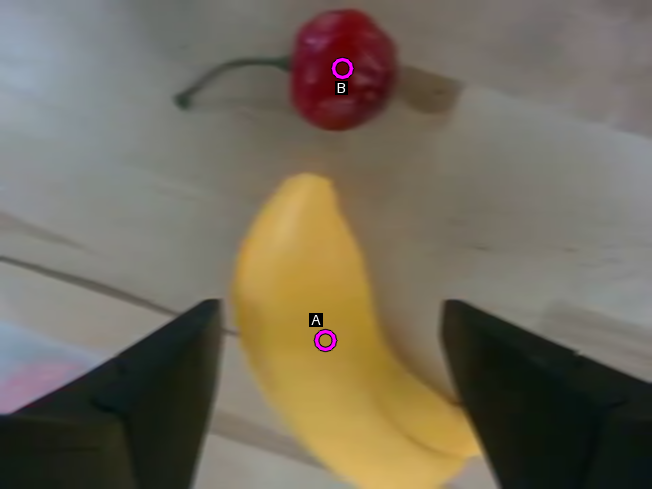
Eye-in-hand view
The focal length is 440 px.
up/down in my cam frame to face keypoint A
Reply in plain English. That's a move down.
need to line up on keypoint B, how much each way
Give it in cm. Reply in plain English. Move 0.3 centimetres to the left and 5.8 centimetres up.
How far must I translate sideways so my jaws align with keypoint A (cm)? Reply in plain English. Close to 0.5 centimetres to the left.
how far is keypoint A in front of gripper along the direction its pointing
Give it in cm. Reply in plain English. About 0.8 centimetres, forward only.
